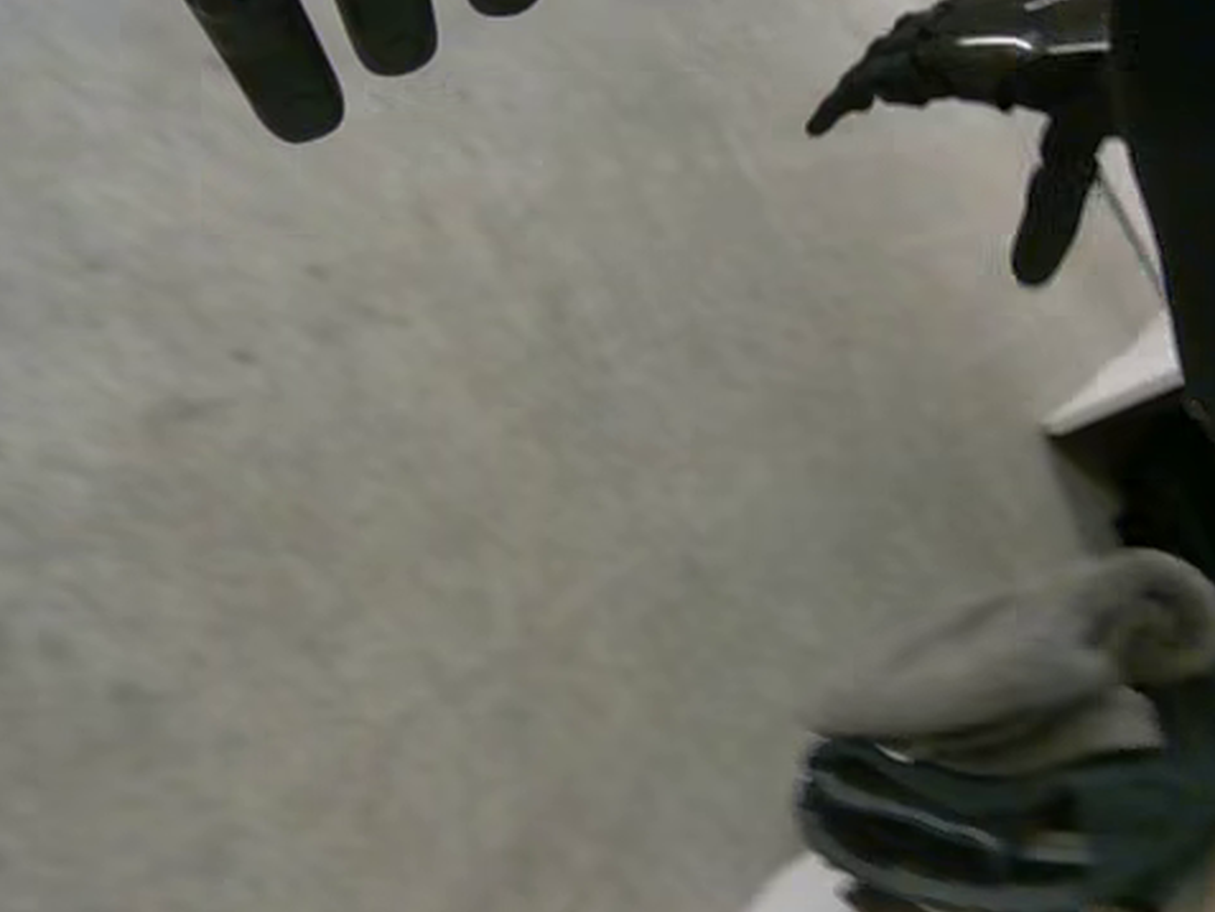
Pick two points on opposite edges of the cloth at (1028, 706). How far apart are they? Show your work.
Actual size ≈ 9.7 cm
Edges: (1006, 594), (1041, 769)
Apparent size = sqrt((1041 - 1006)^2 + (769 - 594)^2) = 178 px
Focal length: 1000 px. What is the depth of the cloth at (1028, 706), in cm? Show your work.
Depth = focal length * actual size / apparent size = 1000 * 9.7 / 178 = 54.5 cm
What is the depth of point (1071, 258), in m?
2.154
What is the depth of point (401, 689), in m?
0.732
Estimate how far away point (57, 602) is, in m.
0.603
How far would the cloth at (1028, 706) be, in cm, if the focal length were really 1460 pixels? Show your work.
Depth = focal length * actual size / apparent size = 1460 * 9.7 / 178 = 79.6 cm
